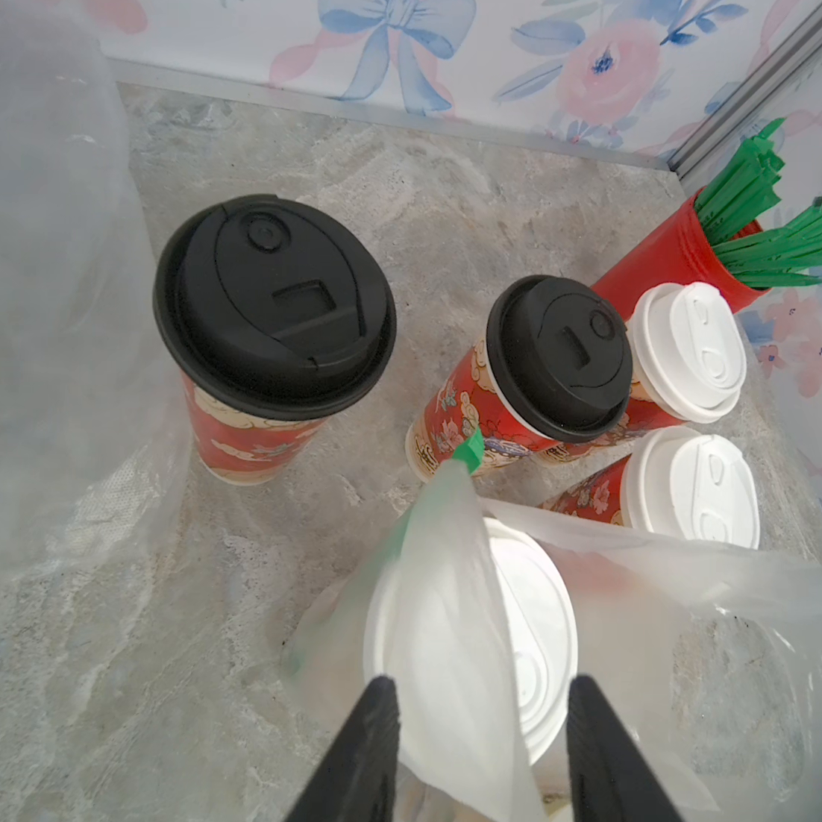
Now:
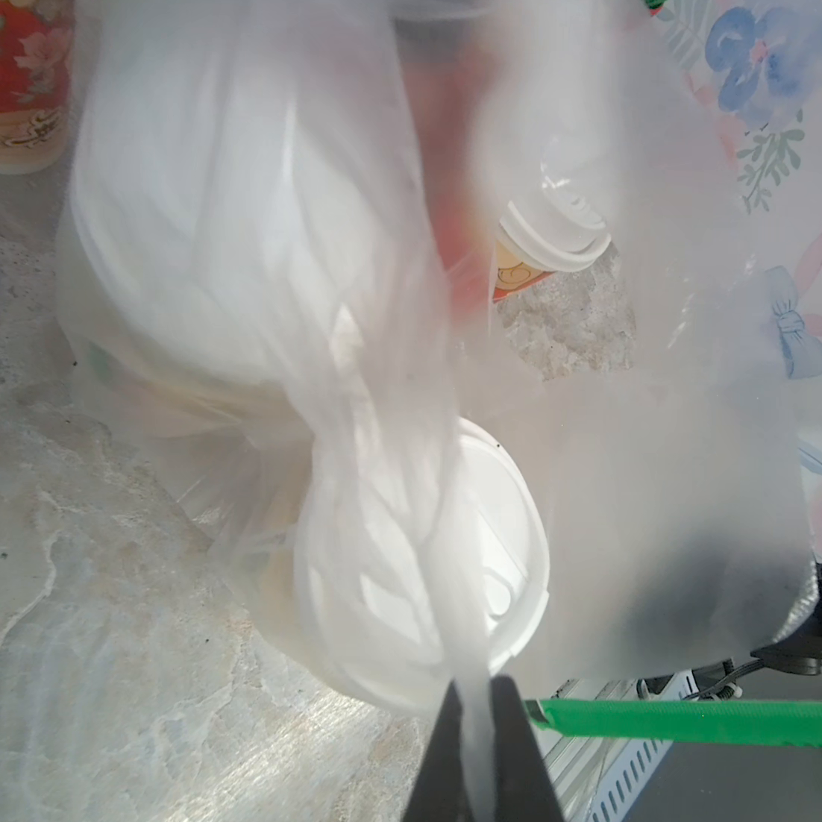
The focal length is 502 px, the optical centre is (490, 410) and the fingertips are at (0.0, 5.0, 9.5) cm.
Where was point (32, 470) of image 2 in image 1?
[245, 747]
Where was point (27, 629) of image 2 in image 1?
out of view
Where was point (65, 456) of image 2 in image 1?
[269, 731]
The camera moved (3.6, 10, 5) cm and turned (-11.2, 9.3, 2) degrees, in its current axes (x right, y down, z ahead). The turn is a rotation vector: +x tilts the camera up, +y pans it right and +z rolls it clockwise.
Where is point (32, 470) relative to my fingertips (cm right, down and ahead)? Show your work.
Match in image 1: (245, 747)
Lens distortion: small, but non-square pixels can throw off triangulation
Estimated depth ≈ 23.5 cm
Right of the camera ≈ -21.5 cm
Down from the camera ≈ 2.6 cm
Offset = (right, down, depth) − fingertips = (-21.5, 2.6, 23.5) − (0.0, 5.0, 9.5) = (-21.5, -2.4, 14.0) cm
Between the fingers? no
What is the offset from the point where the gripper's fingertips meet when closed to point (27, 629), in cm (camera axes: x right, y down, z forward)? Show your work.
Match in image 1: out of view, so can't triangulate
Estimated depth ≈ 22.4 cm
Right of the camera ≈ -20.7 cm
Down from the camera ≈ 9.2 cm
Offset = (right, down, depth) − fingertips = (-20.7, 9.2, 22.4) − (0.0, 5.0, 9.5) = (-20.7, 4.2, 12.9) cm
Between the fingers? no
